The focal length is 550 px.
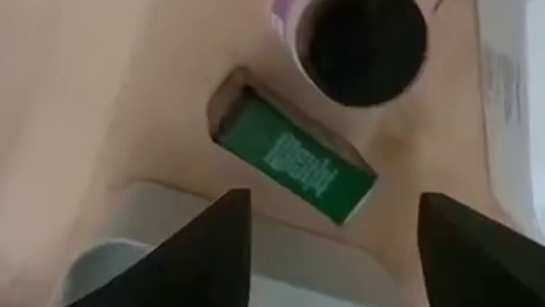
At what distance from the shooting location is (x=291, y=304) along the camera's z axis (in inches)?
13.88

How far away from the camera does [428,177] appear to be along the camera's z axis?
1.110 ft

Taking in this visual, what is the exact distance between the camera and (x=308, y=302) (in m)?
0.35

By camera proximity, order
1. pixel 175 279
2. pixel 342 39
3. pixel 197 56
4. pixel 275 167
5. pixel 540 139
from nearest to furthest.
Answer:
1. pixel 175 279
2. pixel 342 39
3. pixel 275 167
4. pixel 197 56
5. pixel 540 139

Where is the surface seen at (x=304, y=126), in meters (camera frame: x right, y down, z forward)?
(0.015, -0.013, 0.262)

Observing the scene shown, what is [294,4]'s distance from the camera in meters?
0.22

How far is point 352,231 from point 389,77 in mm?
167

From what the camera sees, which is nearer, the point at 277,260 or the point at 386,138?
the point at 277,260

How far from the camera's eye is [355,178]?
0.26 metres

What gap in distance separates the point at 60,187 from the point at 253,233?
0.11m

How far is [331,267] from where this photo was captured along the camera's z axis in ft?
0.98

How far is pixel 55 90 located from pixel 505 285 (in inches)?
10.50

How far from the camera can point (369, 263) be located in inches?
12.87

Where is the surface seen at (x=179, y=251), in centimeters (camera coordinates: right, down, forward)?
(-1.3, 1.4, 7.8)

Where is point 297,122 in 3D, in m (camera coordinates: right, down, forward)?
(0.012, -0.015, 0.260)

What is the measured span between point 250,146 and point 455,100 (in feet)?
0.47

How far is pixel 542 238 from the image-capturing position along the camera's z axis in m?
0.28

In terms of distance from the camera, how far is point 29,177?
0.999ft

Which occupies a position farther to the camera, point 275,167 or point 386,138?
point 386,138

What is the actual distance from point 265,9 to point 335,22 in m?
0.11

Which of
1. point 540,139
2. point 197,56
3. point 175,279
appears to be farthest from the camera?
point 540,139

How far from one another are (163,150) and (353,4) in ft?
0.52
